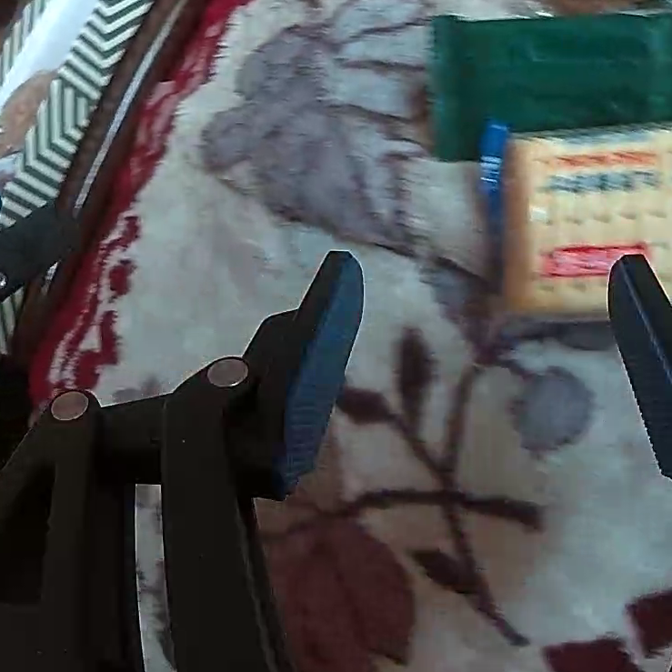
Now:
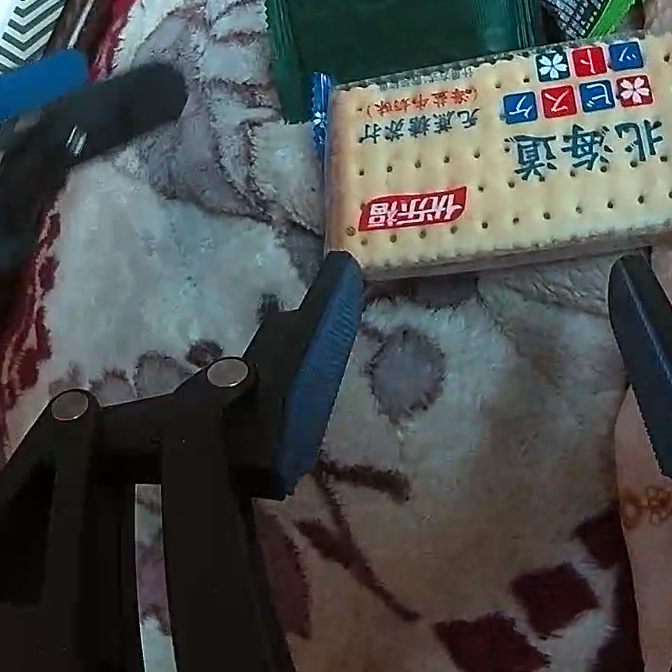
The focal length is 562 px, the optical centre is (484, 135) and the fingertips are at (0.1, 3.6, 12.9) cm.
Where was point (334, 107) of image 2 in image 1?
[511, 155]
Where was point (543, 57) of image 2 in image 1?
out of view
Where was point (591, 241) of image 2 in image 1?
out of view
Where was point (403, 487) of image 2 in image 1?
[533, 518]
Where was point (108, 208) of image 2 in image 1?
[207, 220]
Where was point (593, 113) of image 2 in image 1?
out of view
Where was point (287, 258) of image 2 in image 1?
[431, 294]
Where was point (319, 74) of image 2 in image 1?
[493, 120]
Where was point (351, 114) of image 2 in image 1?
[530, 163]
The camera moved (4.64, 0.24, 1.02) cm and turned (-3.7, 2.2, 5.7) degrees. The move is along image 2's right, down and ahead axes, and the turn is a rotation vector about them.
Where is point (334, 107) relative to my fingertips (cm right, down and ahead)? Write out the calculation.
In image 1: (511, 155)
Lens distortion: small
Without the rotation = (511, 155) rotated by (3.7, -2.2, -5.7) degrees = (489, 117)
Shift in x = 489 − 334 = 155 px
Pixels from centre = 489 − 484 = 5 px
Depth = (focal length × move right − pixels from centre × move ahead) / shift = (562 × 4.64 − 5 × 1.02) / 155 = (2607.68 − 5.1) / 155 = 2602.58 / 155 = 16.8 cm
Right of the camera = (x − centre x) × depth / focal length = (334 − 484) × 16.8 / 562 = -4.5 cm
Down from the camera = (y − centre y) × depth / focal length = (107 − 135) × 16.8 / 562 = -0.8 cm
Offset = (right, down, depth) − fingertips = (-4.5, -0.8, 16.8) − (0.1, 3.6, 12.9) = (-4.6, -4.4, 3.9) cm
Would closing now pinch that exact spot? no
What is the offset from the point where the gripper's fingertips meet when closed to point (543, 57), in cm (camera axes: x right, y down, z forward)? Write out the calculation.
In image 1: out of view, so can't triangulate
Depth ≈ 15.4 cm
Right of the camera = (x − centre x) × depth / focal length = (543 − 484) × 15.4 / 562 = 1.6 cm
Down from the camera = (y − centre y) × depth / focal length = (57 − 135) × 15.4 / 562 = -2.1 cm
Offset = (right, down, depth) − fingertips = (1.6, -2.1, 15.4) − (0.1, 3.6, 12.9) = (1.5, -5.7, 2.5) cm
Would closing now pinch that exact spot? no
